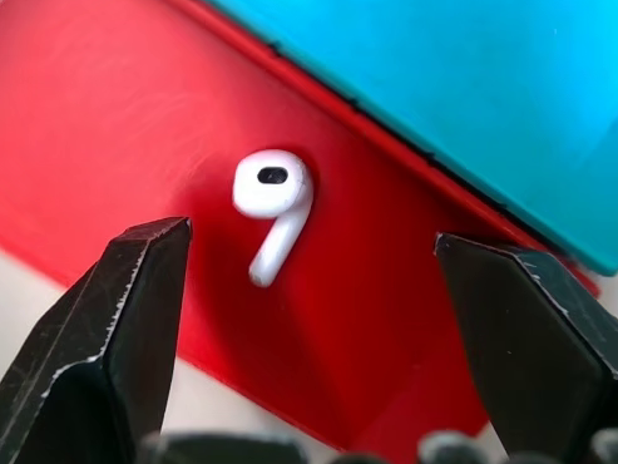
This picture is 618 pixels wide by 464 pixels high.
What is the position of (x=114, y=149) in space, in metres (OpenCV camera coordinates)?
(-0.044, -0.019, 0.110)

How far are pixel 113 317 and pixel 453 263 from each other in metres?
0.059

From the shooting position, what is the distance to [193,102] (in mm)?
108

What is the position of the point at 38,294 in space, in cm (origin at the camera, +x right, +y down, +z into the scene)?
(-6.4, 1.5, 11.4)

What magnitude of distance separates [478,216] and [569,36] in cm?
4.2

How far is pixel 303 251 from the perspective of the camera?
113 mm

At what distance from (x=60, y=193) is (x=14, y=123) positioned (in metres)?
0.019

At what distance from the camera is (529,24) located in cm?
9.8

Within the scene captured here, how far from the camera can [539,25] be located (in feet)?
0.323

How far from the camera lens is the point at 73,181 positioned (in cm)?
11.1

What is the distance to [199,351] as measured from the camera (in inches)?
4.59

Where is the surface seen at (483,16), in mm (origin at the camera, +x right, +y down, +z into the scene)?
(34, -42, 97)

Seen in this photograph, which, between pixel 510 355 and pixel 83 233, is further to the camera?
pixel 83 233

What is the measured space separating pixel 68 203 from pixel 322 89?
6.5 cm

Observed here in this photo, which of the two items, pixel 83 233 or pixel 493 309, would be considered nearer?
pixel 493 309

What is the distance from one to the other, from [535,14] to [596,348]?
68 millimetres

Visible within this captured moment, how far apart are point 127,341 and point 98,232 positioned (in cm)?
5.9

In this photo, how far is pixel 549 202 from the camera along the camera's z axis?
100 millimetres

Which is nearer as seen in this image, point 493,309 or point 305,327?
point 493,309

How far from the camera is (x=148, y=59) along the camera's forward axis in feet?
0.347

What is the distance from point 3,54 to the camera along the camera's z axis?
0.106 m
